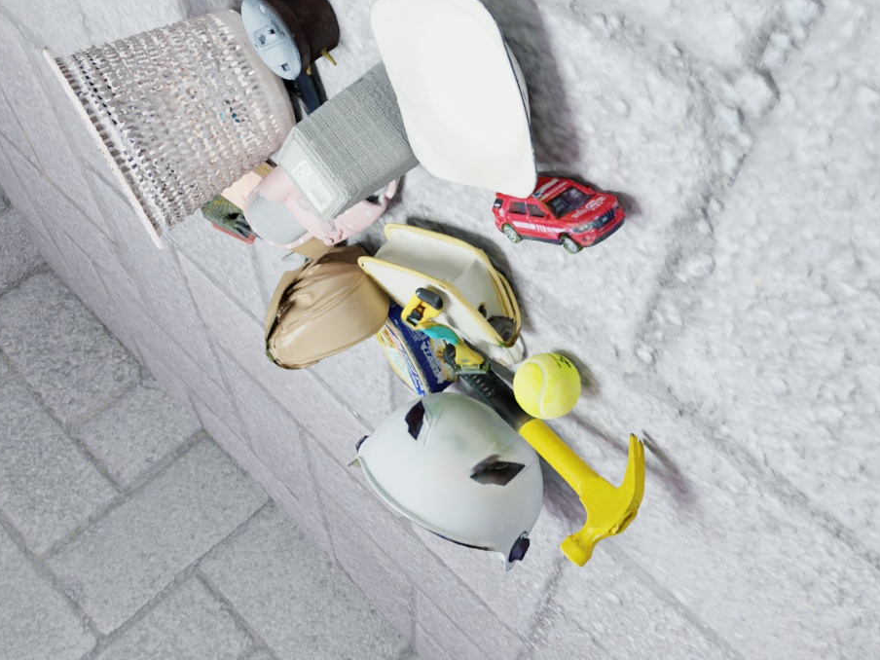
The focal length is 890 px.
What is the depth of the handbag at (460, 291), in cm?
93.2
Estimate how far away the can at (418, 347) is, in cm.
109.5
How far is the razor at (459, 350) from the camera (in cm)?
93.2
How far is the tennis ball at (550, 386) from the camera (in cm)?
87.6
